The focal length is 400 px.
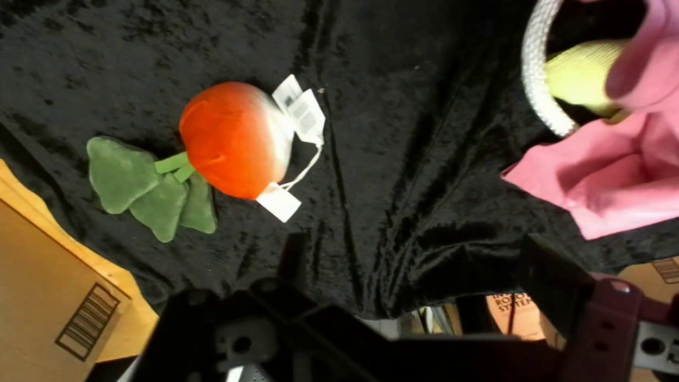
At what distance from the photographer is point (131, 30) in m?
0.285

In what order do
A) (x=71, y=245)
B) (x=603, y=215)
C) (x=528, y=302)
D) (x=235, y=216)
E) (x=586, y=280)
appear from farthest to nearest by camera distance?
(x=528, y=302), (x=71, y=245), (x=235, y=216), (x=603, y=215), (x=586, y=280)

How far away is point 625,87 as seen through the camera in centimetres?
20.6

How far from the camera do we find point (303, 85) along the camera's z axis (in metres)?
0.300

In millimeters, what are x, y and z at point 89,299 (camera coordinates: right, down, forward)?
(-282, 123, 449)

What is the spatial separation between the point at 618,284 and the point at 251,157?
215 millimetres

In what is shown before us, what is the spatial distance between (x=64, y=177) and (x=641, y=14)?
0.474 metres

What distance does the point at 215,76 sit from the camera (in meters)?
0.302

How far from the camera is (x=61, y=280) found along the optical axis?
1.405 ft

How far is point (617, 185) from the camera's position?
29.2 centimetres

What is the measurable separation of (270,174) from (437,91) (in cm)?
13.7

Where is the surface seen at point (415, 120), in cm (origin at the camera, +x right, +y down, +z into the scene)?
(5.9, -5.5, 31.0)

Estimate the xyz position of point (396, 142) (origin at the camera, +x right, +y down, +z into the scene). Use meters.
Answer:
(0.046, -0.040, 0.323)

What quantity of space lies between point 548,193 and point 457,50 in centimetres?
14.6

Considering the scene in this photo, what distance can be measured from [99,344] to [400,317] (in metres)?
0.335

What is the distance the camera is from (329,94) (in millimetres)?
303

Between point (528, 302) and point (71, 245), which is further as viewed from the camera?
point (528, 302)

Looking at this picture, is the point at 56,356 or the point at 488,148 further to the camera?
the point at 56,356

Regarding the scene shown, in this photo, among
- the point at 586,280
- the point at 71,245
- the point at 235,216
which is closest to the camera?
the point at 586,280

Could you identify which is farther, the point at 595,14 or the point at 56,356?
the point at 56,356

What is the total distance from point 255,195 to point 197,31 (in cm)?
12.3

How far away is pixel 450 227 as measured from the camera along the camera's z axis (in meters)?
0.368

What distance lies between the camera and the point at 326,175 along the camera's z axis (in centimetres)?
35.0
